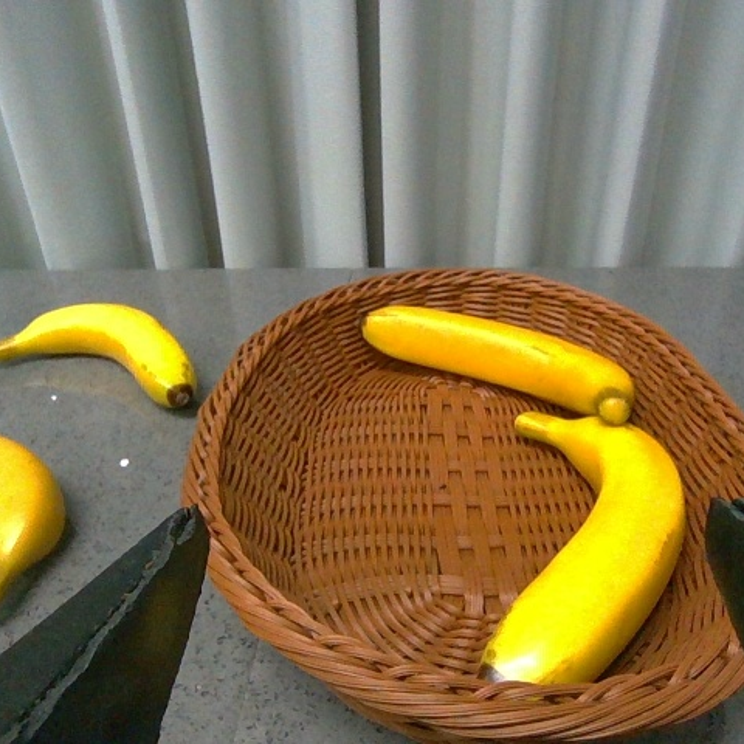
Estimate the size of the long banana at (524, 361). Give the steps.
True size ~ 17.5 cm
Opposite edges: (368, 314), (633, 395)
Size in pixels = sqrt((633 - 368)**2 + (395 - 314)**2) = 277 px
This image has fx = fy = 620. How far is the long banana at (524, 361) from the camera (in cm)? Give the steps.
Distance from the camera = focal length * true size / size in pixels = 620 * 17.5 / 277 = 39.2 cm
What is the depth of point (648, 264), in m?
0.68
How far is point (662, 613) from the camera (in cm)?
24.7
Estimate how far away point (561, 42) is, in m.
0.57
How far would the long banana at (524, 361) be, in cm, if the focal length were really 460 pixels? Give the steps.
Distance from the camera = focal length * true size / size in pixels = 460 * 17.5 / 277 = 29.1 cm
